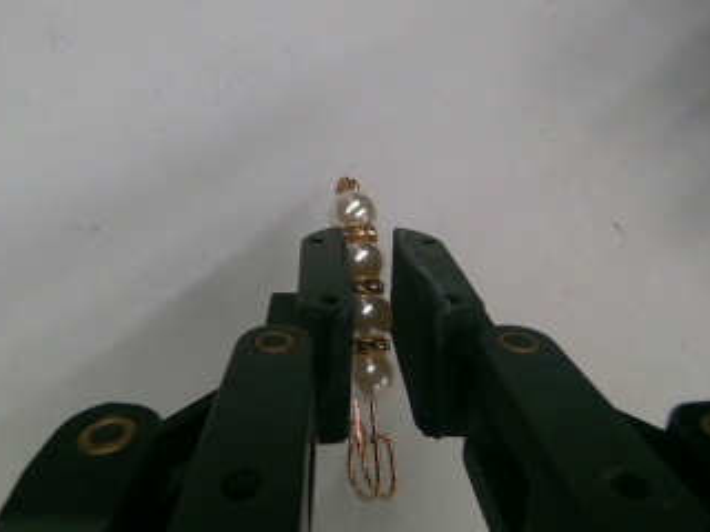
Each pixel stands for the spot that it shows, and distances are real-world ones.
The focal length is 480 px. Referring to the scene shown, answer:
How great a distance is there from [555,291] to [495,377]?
0.319 ft

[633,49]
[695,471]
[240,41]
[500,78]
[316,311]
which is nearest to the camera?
[695,471]

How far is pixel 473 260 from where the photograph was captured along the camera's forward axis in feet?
0.492

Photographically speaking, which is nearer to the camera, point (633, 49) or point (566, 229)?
point (566, 229)

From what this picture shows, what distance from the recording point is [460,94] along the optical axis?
0.169m

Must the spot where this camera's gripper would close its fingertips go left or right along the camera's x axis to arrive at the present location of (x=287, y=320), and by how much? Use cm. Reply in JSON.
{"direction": "left", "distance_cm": 1.8}

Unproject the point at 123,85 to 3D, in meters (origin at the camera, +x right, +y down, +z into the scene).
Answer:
(-0.067, -0.052, 0.136)

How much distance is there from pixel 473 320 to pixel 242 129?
9.5 centimetres

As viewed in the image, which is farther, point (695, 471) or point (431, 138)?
point (431, 138)

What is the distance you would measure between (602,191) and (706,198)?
4.8cm

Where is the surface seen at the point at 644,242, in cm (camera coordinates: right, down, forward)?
(10.1, -0.8, 17.2)

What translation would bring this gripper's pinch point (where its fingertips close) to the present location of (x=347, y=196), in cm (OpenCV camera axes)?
(-0.7, -1.9, 0.3)

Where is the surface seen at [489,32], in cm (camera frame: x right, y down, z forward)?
(5.0, -8.8, 18.3)

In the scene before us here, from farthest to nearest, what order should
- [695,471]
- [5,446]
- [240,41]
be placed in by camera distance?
1. [240,41]
2. [5,446]
3. [695,471]

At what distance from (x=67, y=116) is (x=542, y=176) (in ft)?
0.489

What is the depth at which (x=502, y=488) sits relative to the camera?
0.069 metres

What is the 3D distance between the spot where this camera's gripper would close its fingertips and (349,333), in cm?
3.0

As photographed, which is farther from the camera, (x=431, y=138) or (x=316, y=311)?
(x=431, y=138)

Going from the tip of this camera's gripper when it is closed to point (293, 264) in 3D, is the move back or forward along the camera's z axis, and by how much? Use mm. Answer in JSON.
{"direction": "forward", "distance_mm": 22}

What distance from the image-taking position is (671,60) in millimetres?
207

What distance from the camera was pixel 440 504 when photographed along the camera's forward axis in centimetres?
12.6

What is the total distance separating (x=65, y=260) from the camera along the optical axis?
0.385 feet

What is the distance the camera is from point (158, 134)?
134 mm

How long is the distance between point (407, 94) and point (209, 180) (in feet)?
0.241

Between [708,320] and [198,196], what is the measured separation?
0.173 m

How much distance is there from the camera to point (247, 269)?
13.0 centimetres

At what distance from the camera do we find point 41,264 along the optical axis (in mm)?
116
